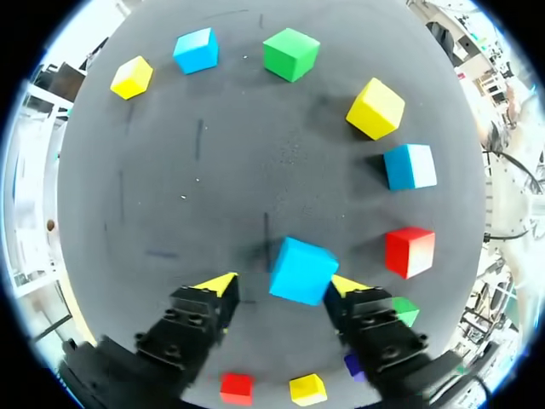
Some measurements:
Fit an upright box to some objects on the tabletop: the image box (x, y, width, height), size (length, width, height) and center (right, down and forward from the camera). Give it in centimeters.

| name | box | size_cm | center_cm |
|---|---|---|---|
| yellow cube | [346, 78, 59, 62] | [3.5, 3.2, 3.2] | [7.2, -6.8, 10.2] |
| red cube | [386, 228, 49, 51] | [3.4, 3.2, 3.0] | [10.3, 3.4, 10.5] |

